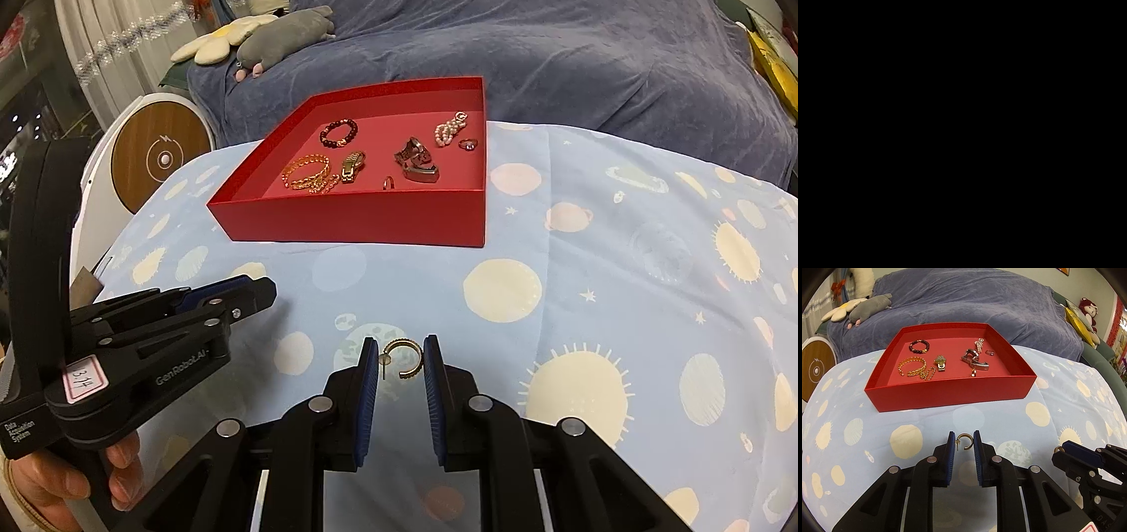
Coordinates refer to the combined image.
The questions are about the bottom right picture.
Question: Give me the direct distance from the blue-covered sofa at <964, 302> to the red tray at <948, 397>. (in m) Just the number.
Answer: 0.954

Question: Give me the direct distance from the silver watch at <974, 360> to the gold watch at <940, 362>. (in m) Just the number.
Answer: 0.067

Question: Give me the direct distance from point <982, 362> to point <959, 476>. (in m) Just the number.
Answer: 0.215

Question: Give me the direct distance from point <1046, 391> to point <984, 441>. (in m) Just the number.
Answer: 0.169

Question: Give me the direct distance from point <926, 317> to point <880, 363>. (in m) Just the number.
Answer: 0.610

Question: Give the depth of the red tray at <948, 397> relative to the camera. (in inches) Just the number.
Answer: 6.4

